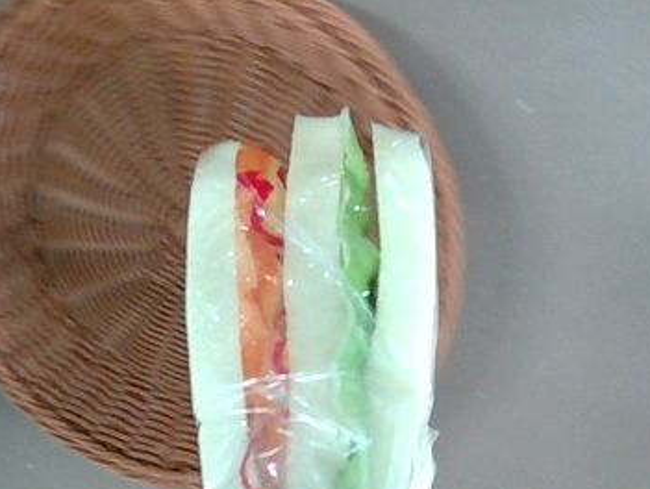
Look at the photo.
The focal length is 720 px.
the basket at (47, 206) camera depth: 437 mm
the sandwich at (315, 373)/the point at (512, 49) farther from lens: the point at (512, 49)
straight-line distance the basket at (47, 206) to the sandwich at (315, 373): 356 mm
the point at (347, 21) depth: 328 mm
